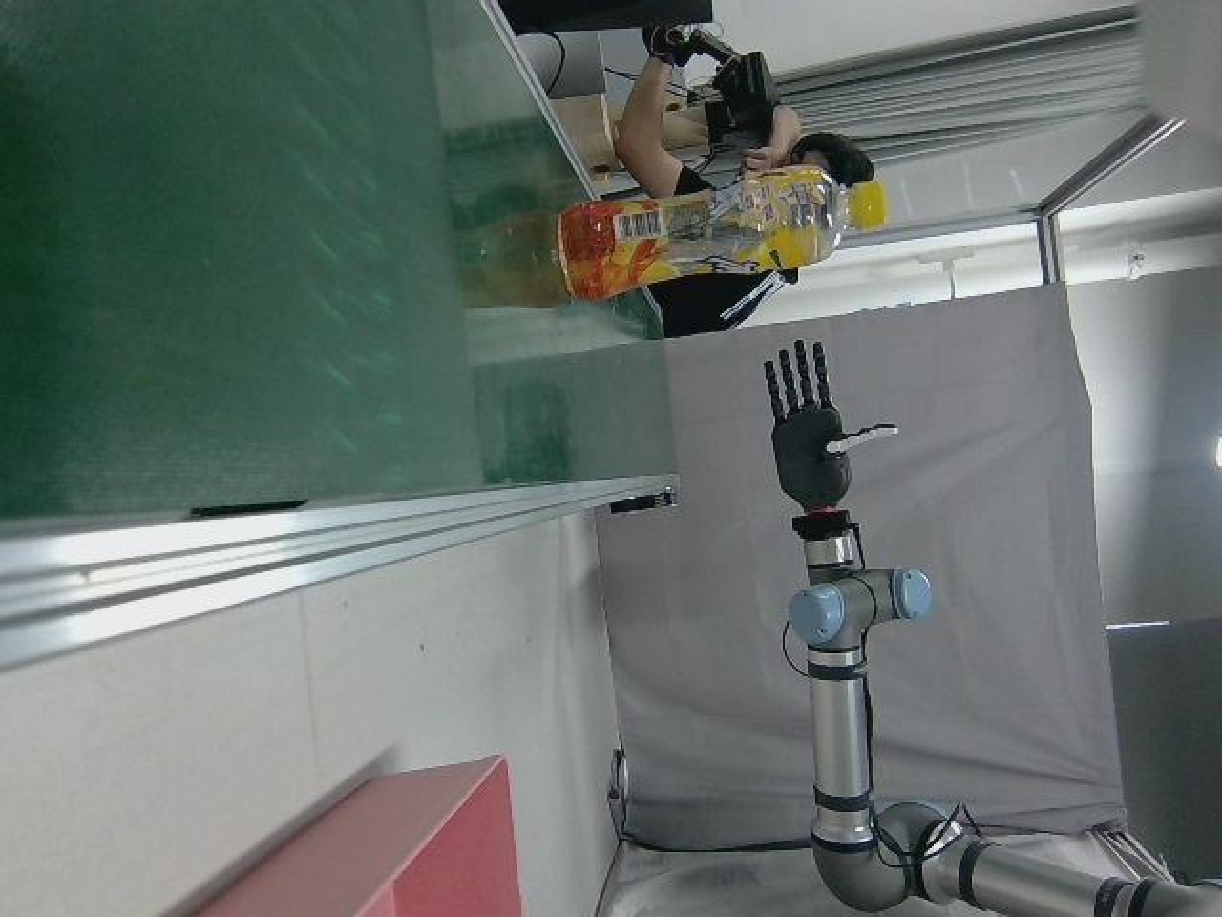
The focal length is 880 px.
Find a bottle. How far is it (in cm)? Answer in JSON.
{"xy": [642, 230], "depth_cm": 61.0}
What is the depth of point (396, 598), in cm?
75.7
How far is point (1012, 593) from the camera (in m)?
1.637
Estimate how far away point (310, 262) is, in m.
0.231
